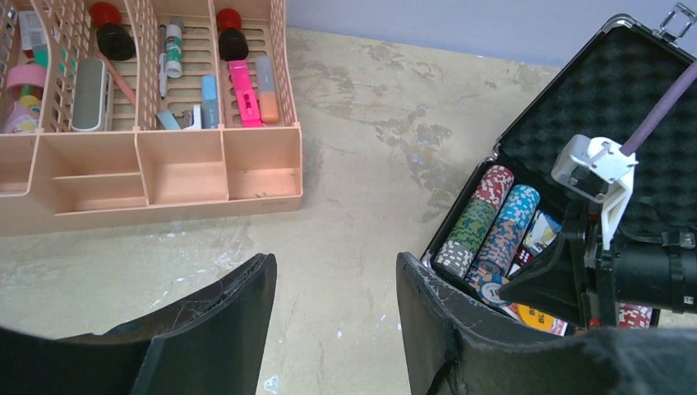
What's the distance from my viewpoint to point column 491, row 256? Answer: 42.5 centimetres
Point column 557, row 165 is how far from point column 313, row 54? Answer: 42.1 centimetres
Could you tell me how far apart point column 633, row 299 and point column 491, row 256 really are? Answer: 16.8 centimetres
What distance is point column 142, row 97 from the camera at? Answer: 37.8 centimetres
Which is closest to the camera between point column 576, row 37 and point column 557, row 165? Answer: point column 557, row 165
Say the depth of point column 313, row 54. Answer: 56.2 centimetres
